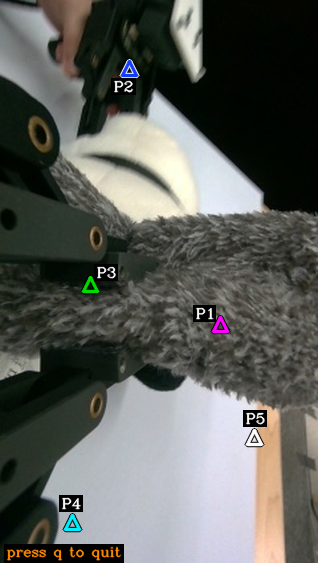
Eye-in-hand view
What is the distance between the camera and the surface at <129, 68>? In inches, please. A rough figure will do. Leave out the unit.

11

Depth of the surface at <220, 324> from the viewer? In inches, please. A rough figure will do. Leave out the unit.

3

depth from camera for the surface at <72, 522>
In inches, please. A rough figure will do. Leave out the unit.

7

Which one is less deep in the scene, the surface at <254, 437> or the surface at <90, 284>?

surface at <90, 284>

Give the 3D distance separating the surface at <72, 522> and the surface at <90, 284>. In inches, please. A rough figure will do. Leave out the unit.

8

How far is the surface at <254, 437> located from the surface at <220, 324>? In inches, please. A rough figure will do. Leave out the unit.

12

